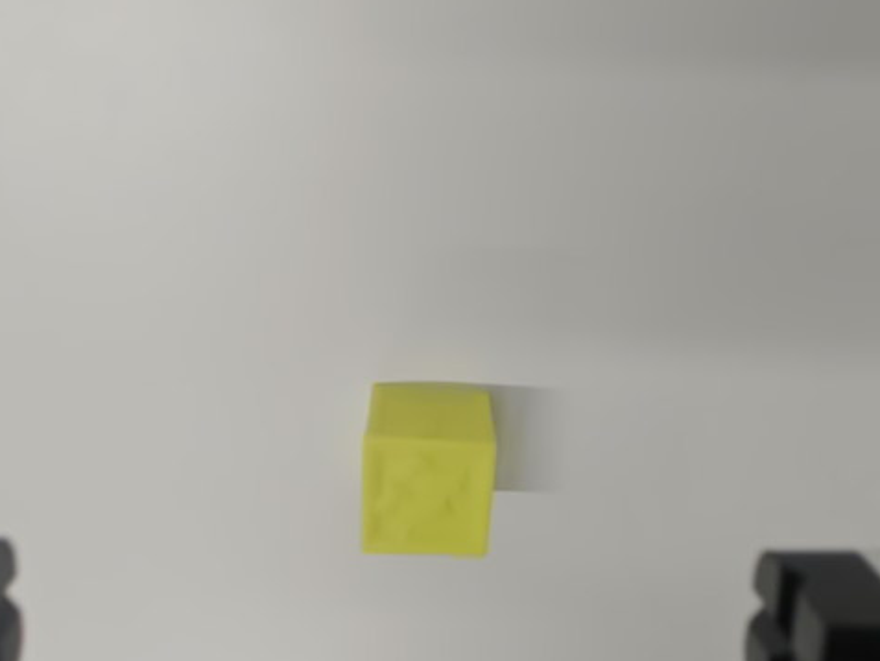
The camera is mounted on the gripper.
Do you know how wide the small yellow cube at (428, 456) is?
A: 2.5 cm B: 5.4 cm C: 11.5 cm D: 1.2 cm
B
Length of the small yellow cube at (428, 456) (longest side)?
A: 7.6 cm B: 3.7 cm C: 15.8 cm
A
Tell me how far into the scene the small yellow cube at (428, 456) sits, measured from the camera.
A: 38.3 cm B: 68.1 cm C: 21.5 cm
A
